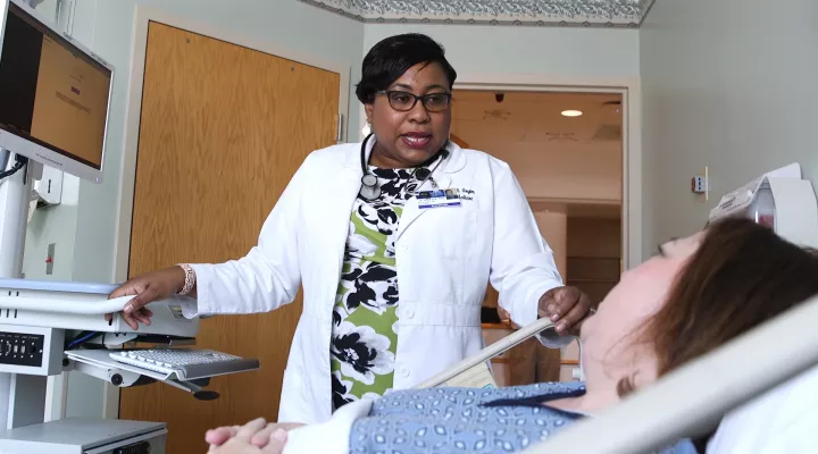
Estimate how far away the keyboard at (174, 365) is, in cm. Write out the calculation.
Edges: (115, 360), (258, 360)
True span: about 28.9 cm
Span in pixels = 258 - 115 = 143 px
Focal length: about 770 px
Distance from the camera = focal length * true span / span in pixels = 770 * 28.9 / 143 = 155.6 cm
